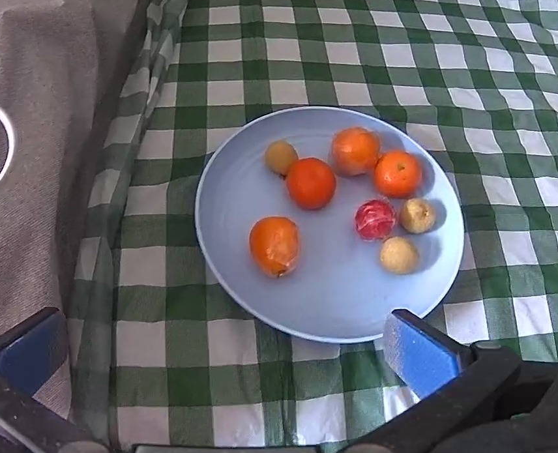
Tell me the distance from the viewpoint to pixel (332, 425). 284 mm
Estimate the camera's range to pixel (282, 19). 472 mm
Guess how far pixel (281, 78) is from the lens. 430 mm
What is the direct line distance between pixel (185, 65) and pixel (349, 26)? 179 mm
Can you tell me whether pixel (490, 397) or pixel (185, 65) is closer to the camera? pixel (490, 397)
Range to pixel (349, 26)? 476 mm
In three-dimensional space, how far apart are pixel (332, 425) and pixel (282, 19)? 388 mm
